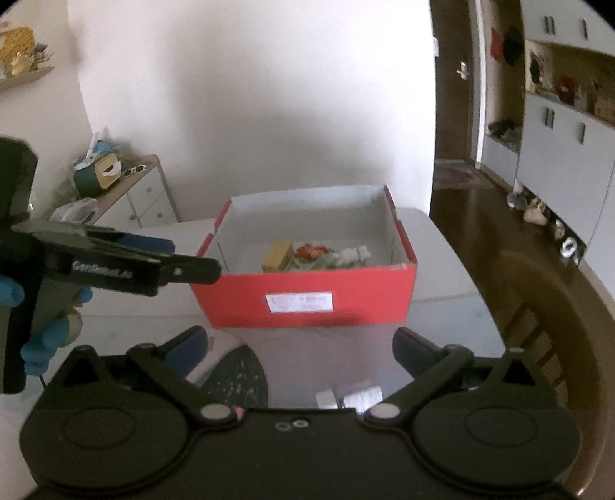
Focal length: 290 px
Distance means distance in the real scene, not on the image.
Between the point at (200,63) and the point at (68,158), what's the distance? Around 707 mm
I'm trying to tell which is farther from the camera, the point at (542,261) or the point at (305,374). The point at (542,261)
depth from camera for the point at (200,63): Around 888 mm
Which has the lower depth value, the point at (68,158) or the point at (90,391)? The point at (90,391)
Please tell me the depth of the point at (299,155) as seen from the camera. Around 1153 mm
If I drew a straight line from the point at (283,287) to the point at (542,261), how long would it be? Around 1855 mm
